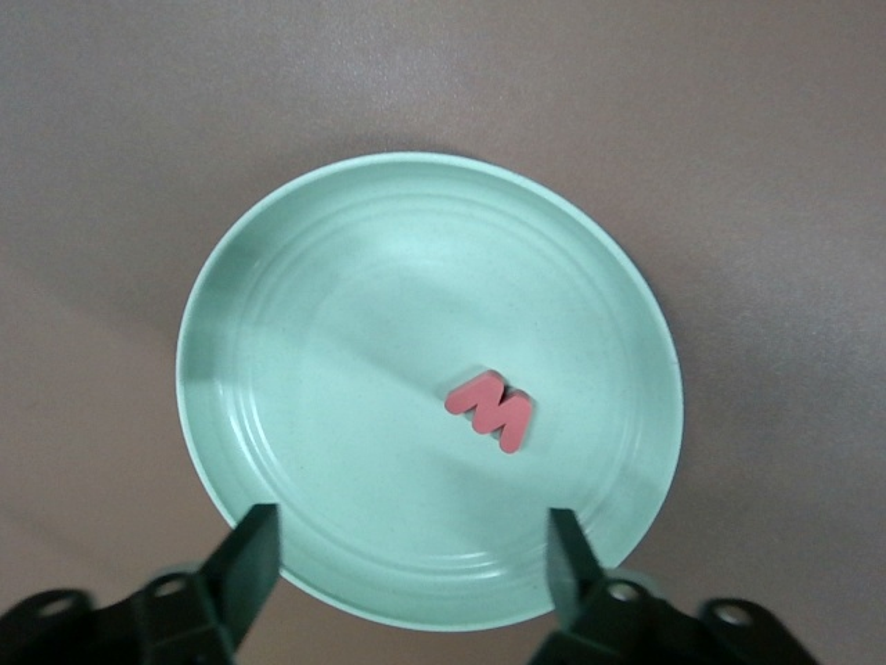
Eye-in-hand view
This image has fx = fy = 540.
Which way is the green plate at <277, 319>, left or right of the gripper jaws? Left
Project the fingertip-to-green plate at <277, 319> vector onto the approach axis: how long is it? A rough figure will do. About 69 mm
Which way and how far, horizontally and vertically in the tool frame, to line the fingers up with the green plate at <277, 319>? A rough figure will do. Left: 62 mm, then up: 65 mm
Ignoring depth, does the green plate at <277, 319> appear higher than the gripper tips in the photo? Yes
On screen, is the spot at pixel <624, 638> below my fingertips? Yes
